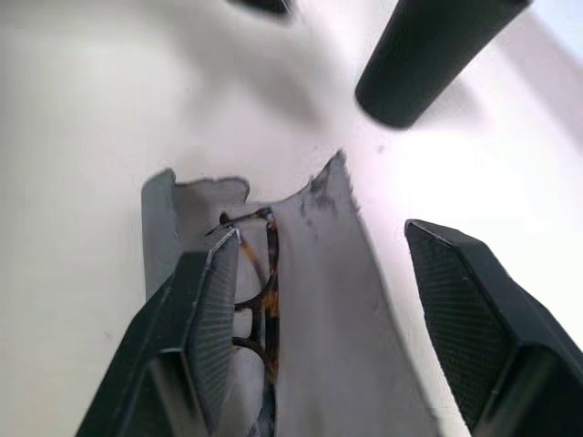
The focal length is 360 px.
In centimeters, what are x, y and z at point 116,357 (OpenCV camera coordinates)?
(-2.9, 2.4, 6.1)

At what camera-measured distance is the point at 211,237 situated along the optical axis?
0.09 m

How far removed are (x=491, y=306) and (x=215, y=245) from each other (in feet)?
0.18

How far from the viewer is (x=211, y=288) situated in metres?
0.07

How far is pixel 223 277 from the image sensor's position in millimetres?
81

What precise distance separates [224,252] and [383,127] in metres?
0.25

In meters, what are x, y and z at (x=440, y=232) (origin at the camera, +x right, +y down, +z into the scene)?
(0.037, 0.004, 0.088)

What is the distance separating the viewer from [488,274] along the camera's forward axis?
0.225ft

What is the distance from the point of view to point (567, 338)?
2.32 inches

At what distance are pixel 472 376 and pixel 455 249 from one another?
0.03 meters

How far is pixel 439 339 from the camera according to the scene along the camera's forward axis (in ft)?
0.27

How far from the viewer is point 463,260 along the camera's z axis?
72mm

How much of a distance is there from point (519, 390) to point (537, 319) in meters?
0.01

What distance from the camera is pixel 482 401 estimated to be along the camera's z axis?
0.07 m

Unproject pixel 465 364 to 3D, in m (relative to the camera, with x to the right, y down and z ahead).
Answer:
(0.035, 0.029, 0.071)

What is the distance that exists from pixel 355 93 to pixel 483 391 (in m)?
0.28

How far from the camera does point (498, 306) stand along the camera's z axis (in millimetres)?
62
